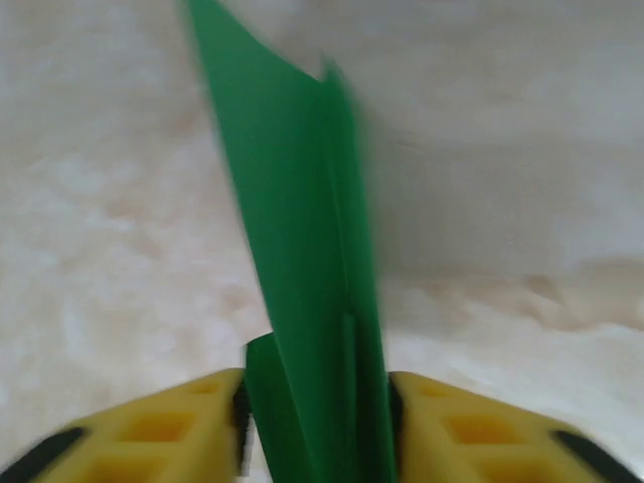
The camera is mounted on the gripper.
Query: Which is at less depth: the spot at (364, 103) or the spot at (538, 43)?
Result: spot at (538, 43)
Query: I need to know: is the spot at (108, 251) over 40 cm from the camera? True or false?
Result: False
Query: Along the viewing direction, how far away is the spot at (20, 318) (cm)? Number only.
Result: 26.2
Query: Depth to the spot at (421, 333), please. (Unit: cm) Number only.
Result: 16.1
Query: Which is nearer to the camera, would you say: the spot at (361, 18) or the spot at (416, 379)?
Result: spot at (416, 379)
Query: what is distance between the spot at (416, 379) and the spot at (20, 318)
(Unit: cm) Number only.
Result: 28.3
